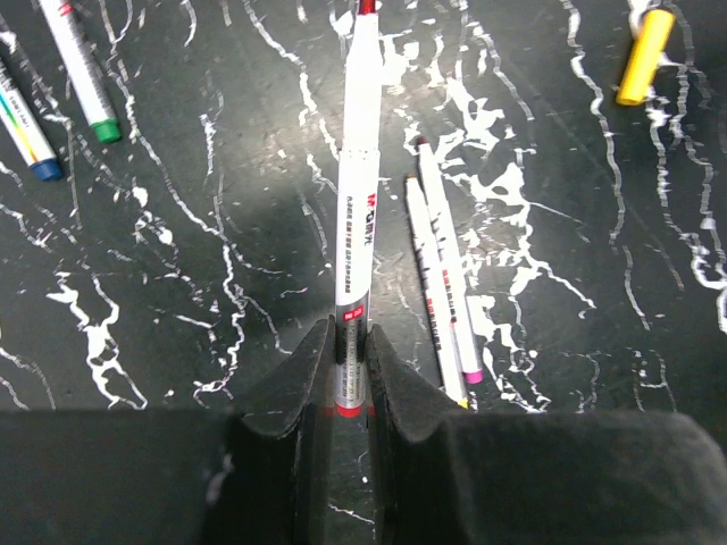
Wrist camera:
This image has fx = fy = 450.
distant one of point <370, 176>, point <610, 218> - Point <610, 218>
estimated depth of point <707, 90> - 23.2 centimetres
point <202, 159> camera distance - 21.0 centimetres
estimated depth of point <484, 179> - 22.8 centimetres
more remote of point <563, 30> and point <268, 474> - Point <563, 30>
